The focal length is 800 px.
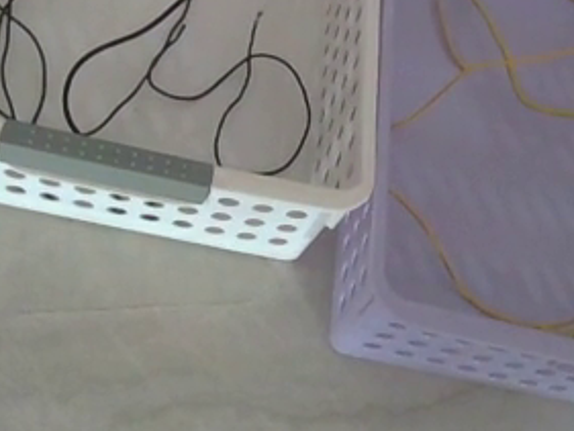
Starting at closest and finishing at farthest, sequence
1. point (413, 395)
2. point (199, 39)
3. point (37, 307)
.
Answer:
point (37, 307) → point (413, 395) → point (199, 39)

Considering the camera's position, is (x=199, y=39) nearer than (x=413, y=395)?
No

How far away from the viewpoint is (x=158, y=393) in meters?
0.344

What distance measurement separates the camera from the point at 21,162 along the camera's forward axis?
0.296 metres

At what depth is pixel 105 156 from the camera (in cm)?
29.4

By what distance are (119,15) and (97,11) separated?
0.012 meters

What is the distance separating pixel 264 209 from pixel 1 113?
139mm

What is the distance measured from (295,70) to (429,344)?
172 mm

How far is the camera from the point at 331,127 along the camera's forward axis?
38.0cm

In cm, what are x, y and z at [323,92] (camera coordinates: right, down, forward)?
(1.9, -6.4, 41.6)

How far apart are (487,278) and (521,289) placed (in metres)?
0.019

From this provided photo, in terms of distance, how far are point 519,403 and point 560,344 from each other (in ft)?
0.274

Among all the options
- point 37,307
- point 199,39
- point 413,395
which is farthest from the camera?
point 199,39

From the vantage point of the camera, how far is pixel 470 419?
37.7 cm

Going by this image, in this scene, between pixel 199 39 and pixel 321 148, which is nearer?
pixel 321 148

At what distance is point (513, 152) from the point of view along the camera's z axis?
0.456 m

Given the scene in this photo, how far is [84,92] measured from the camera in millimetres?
396

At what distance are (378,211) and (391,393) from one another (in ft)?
0.325

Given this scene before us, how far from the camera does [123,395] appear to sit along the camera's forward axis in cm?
34.0

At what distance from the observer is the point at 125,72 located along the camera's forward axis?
0.409 meters

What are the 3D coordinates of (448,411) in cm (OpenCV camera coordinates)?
(7.3, 8.8, 37.7)

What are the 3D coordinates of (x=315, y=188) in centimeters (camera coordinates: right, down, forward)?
(1.1, -1.1, 31.2)
